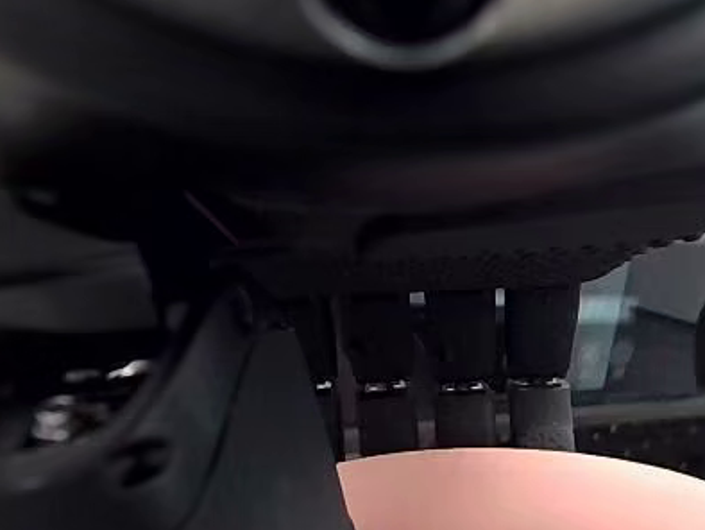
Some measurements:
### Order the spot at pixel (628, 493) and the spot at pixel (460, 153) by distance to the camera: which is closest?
The spot at pixel (460, 153), I think.

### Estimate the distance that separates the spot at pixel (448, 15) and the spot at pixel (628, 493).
That's roughly 0.091 m.

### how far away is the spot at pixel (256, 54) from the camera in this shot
Depth: 0.051 m.

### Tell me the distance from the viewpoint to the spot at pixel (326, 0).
About 0.048 m.

